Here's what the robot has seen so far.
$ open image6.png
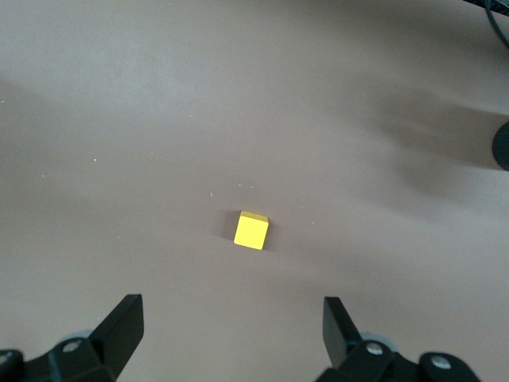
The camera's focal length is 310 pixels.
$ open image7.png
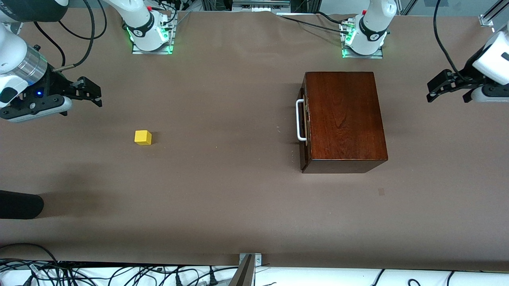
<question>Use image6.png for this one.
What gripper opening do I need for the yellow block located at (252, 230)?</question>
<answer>About 5.3 centimeters.</answer>
